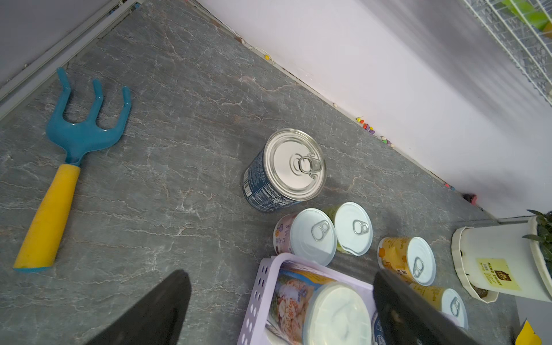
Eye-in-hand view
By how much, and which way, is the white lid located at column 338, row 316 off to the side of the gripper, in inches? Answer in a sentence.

Seen from the wrist camera, the white lid located at column 338, row 316 is offset from the fingertips by 2 inches right.

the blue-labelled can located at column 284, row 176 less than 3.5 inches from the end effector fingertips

no

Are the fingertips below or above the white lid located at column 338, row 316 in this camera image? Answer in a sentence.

The fingertips appear above the white lid located at column 338, row 316 in the camera image.

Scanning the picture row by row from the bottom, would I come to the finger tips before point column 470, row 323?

No.

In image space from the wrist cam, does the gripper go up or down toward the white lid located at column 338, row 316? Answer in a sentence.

In the wrist camera frame, the gripper points at the white lid located at column 338, row 316 by going down.

